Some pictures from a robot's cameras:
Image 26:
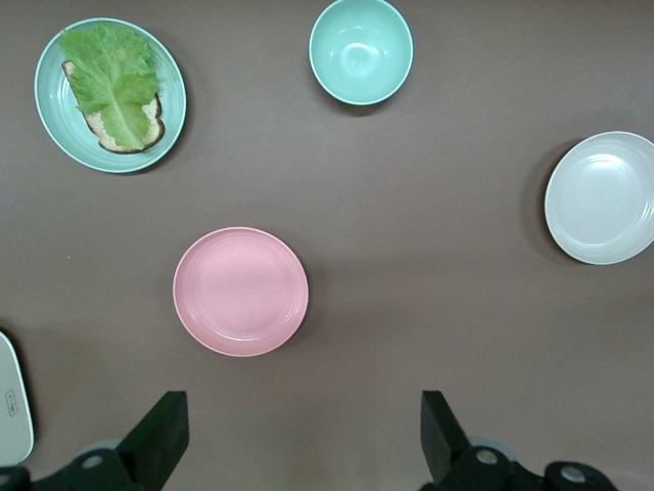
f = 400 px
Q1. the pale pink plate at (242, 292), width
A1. 199 millimeters.

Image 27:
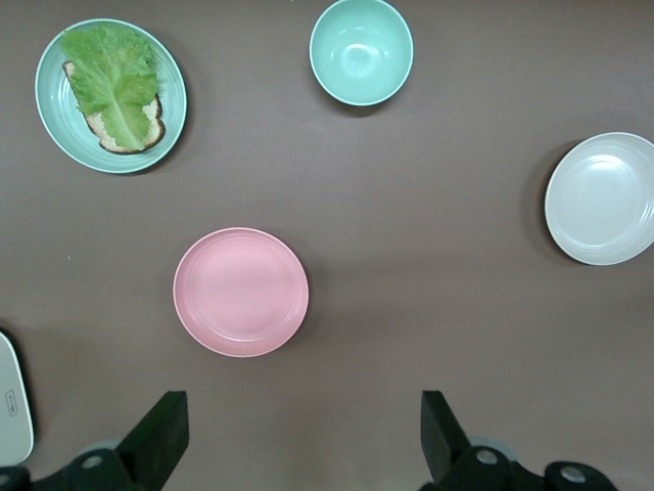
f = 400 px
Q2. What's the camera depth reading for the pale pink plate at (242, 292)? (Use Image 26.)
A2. 604 millimeters.

